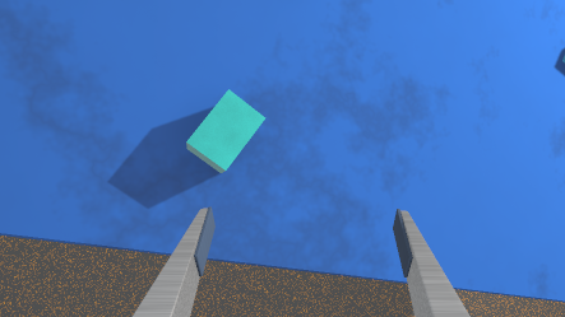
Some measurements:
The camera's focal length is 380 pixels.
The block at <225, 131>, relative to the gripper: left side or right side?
left
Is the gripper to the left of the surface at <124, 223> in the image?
No
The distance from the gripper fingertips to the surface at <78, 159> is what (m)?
0.28
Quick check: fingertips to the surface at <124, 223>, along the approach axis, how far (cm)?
15
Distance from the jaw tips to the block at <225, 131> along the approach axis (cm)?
17
